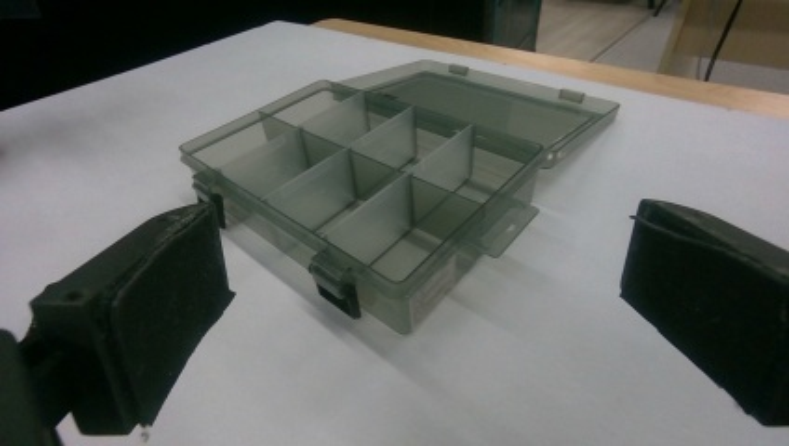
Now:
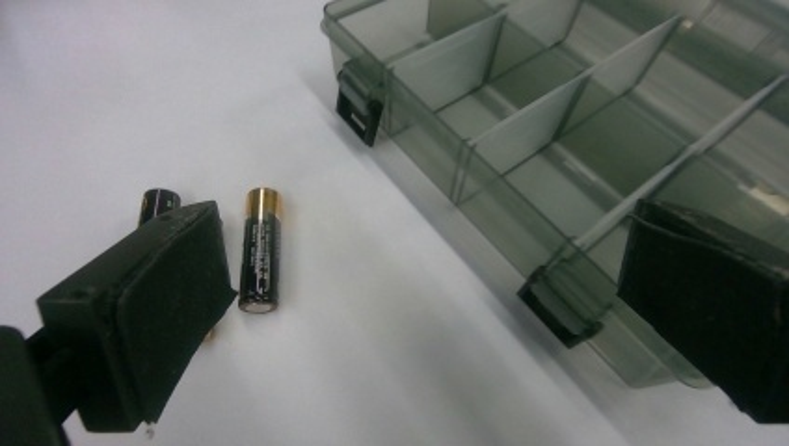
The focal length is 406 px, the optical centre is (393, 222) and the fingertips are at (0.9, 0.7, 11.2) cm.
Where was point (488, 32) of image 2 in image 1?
[293, 140]
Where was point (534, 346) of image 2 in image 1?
[336, 327]
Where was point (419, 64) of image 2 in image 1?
[243, 166]
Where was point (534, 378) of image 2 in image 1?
[334, 346]
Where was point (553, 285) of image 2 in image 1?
[316, 268]
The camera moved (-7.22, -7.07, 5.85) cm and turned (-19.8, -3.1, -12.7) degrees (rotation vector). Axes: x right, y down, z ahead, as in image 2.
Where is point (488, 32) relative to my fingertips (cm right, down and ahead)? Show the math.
Same point in image 1: (293, 140)
Lens distortion: small
Corrected for the turn = (293, 140) rotated by (19.8, 3.1, 12.7) degrees = (343, -43)
Shift in x = 343 − 488 = -145 px
Pixels from centre = 343 − 393 = -50 px
Depth = (focal length × move right − pixels from centre × move ahead) ÷ shift = (406 × (-7.22) − (-50) × 5.85) ÷ (-145) = (-2931.32 − (-292.5)) ÷ (-145) = -2638.82 ÷ (-145) = 18.2 cm
Right of the camera = (x − centre x) × depth ÷ focal length = (488 − 393) × 18.2 ÷ 406 = 4.3 cm
Down from the camera = (y − centre y) × depth ÷ focal length = (32 − 222) × 18.2 ÷ 406 = -8.5 cm
From the fingertips = (right, down, depth) − fingertips = (4.3, -8.5, 18.2) − (0.9, 0.7, 11.2) = (3.4, -9.2, 7.0) cm
Between the fingers? no
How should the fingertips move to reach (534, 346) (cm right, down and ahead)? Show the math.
Same point in image 1: (336, 327)
Lens distortion: small
Corrected for the turn = (336, 327) rotated by (19.8, 3.1, 12.7) degrees = (354, 173)
Shift in x = 354 − 534 = -180 px
Pixels from centre = 354 − 393 = -39 px
Depth = (focal length × move right − pixels from centre × move ahead) ÷ shift = (406 × (-7.22) − (-39) × 5.85) ÷ (-180) = (-2931.32 − (-228.15)) ÷ (-180) = -2703.17 ÷ (-180) = 15.0 cm
Right of the camera = (x − centre x) × depth ÷ focal length = (534 − 393) × 15.0 ÷ 406 = 5.2 cm
Down from the camera = (y − centre y) × depth ÷ focal length = (346 − 222) × 15.0 ÷ 406 = 4.6 cm
From the fingertips = (right, down, depth) − fingertips = (5.2, 4.6, 15.0) − (0.9, 0.7, 11.2) = (4.3, 3.9, 3.8) cm
Between the fingers? no
